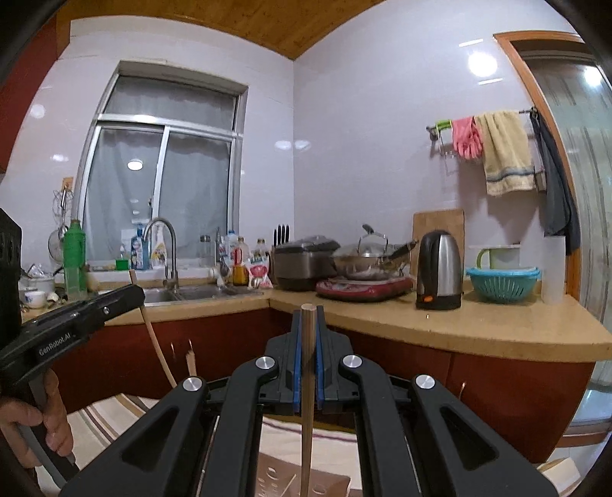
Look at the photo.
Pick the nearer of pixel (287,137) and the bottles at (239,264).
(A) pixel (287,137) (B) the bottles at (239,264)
(B)

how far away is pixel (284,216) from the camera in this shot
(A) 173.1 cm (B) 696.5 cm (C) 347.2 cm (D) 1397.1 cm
(A)

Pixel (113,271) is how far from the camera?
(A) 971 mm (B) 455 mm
(A)

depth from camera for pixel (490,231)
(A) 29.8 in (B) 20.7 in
(A)

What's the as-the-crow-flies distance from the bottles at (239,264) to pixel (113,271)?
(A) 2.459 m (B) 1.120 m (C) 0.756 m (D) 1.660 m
(C)

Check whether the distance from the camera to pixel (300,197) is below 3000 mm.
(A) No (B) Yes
(B)

